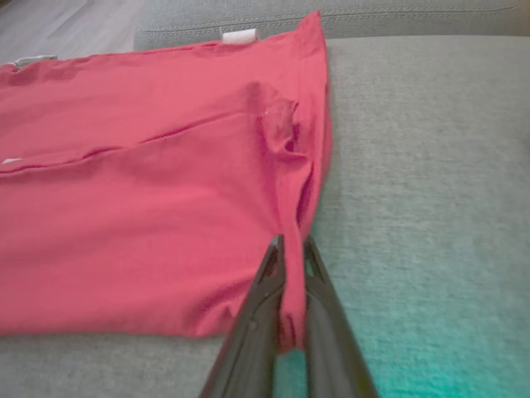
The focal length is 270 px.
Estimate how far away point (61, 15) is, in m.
1.38
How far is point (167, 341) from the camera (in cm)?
9.0
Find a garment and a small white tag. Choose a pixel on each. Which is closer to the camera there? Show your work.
Garment: at (153, 150), depth ≈ 12.5 cm
Small white tag: at (244, 36), depth ≈ 20.5 cm
Compare the depths: 12.5 < 20.5
Answer: garment
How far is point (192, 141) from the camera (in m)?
0.12
